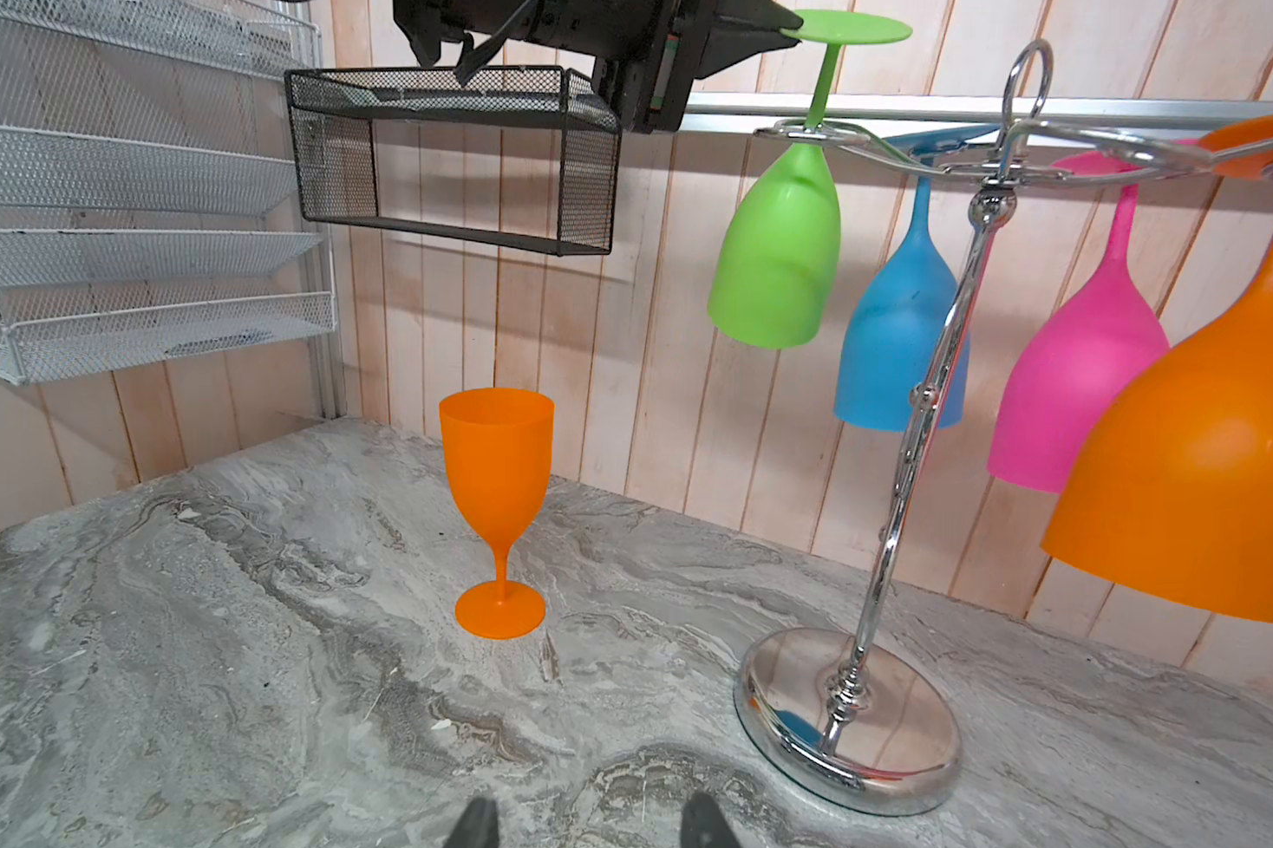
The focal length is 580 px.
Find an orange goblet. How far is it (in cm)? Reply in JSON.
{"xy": [504, 452], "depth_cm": 39.1}
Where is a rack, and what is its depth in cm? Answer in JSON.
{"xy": [82, 112], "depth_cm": 55.5}
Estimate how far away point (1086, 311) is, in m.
0.325
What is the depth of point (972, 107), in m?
0.442
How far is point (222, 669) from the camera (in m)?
0.406
